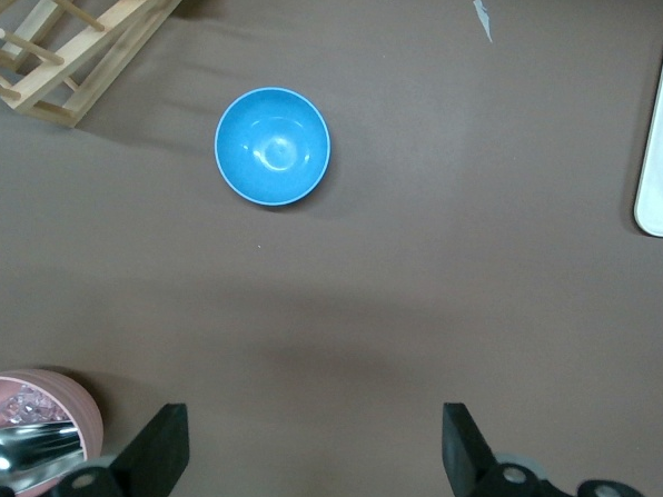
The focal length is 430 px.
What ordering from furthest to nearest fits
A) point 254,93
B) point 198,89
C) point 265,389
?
point 265,389 → point 198,89 → point 254,93

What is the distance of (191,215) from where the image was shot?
22.43 inches

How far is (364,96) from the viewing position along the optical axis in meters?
0.54

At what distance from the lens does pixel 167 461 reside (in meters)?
0.14

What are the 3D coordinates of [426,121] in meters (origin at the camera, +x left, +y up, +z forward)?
(-0.120, 0.160, 0.540)

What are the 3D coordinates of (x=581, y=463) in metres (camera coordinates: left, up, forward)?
(-0.343, -0.295, 0.576)

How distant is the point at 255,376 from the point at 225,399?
2.16 inches

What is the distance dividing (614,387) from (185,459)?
0.60m

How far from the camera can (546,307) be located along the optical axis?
556mm

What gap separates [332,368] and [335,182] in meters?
0.25

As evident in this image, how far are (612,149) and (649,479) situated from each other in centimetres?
45.1

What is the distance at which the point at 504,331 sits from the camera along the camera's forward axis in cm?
56.2

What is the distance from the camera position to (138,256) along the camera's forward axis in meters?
0.58

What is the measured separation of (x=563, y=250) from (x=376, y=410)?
32.6cm

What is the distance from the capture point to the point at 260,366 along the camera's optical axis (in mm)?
587

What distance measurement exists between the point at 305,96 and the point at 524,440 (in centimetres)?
54.5

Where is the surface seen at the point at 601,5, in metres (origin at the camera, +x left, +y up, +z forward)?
(-0.329, 0.298, 0.513)

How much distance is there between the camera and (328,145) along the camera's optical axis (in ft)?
1.64

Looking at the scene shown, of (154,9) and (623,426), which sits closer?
(154,9)

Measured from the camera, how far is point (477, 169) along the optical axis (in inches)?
21.35

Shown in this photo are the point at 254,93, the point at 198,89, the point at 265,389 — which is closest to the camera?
the point at 254,93
